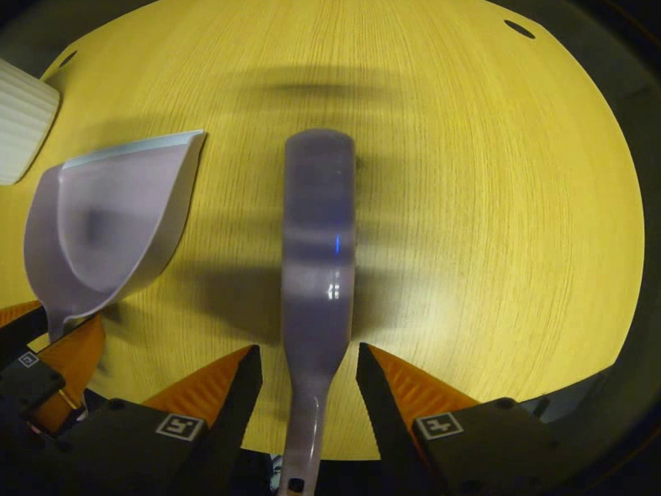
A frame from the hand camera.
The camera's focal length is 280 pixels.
**I need to know: is the point at (x=442, y=390) nearer the camera than the point at (x=468, y=240) is?
[a] No [b] Yes**
b

**Measure how far the point at (x=442, y=390) and the point at (x=181, y=223) are from each other.
[a] 19.0 centimetres [b] 29.3 centimetres**
a

**Work out how far the point at (x=122, y=162) is from the camera's viewpoint.
[a] 35.1 centimetres [b] 71.1 centimetres [c] 17.4 centimetres**
c

**Give the depth of the point at (x=209, y=65) relative to the camera.
[a] 10.7 centimetres [b] 4.3 centimetres [c] 6.8 centimetres [d] 16.9 centimetres**
d

**So how far is the point at (x=444, y=87) from the point at (x=186, y=168)?
[a] 12.0 centimetres [b] 21.2 centimetres**
b

